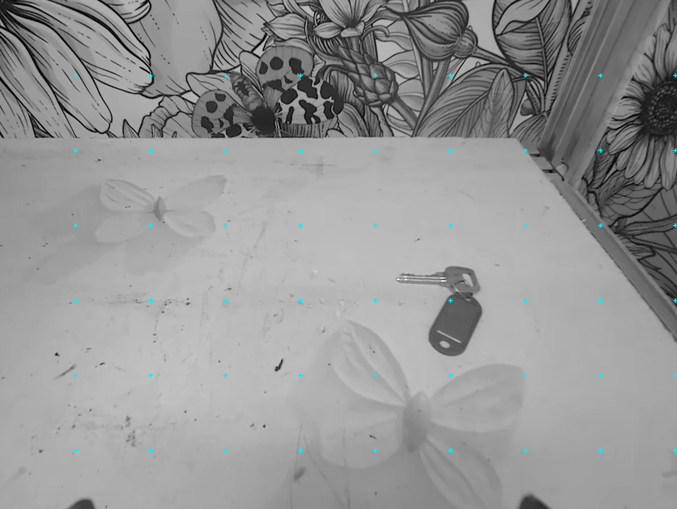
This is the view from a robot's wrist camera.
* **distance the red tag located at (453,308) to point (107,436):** 20.2 cm
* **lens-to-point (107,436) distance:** 18.9 cm
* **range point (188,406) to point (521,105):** 43.5 cm
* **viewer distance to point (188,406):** 20.3 cm
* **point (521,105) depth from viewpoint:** 46.8 cm
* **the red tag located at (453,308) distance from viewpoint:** 26.2 cm
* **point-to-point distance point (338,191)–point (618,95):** 28.9 cm
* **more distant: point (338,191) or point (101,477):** point (338,191)
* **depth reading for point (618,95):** 42.3 cm
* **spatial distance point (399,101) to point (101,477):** 39.8 cm
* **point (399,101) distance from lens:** 44.5 cm
